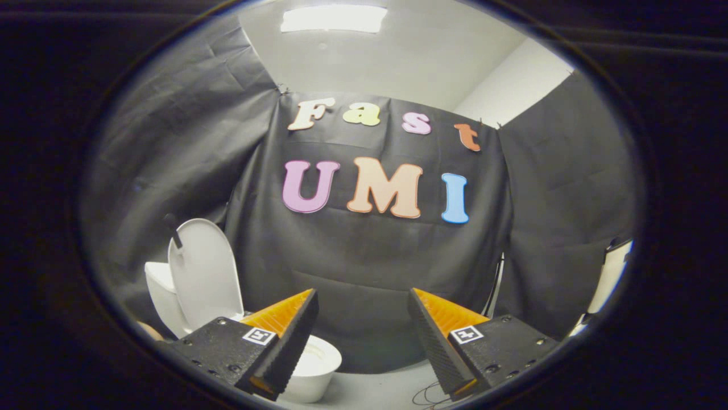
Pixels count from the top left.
Prompt: Give me the depth of pixel [444, 163]. (in millimetres)
Response: 933

Prompt: Which of pixel [397, 332] and pixel [396, 169] is at the greater distance from the camera?
Response: pixel [396, 169]

Prompt: Work out how far pixel [288, 134] is from the camera's viewpoint. (in millimetres)
Response: 975

Prompt: Who is nearer to the camera, pixel [322, 85] or pixel [326, 238]?
Response: pixel [326, 238]

Prompt: Please tell me the depth of pixel [233, 111] as seen from the camera. (in millimetres)
Response: 710

Prompt: Estimate the real-world distance between pixel [326, 238] and pixel [288, 134]. (in millimetres)
Response: 784

Prompt: Please estimate how far pixel [444, 163] lies from pixel [396, 169]. (in millimetres)
Response: 292

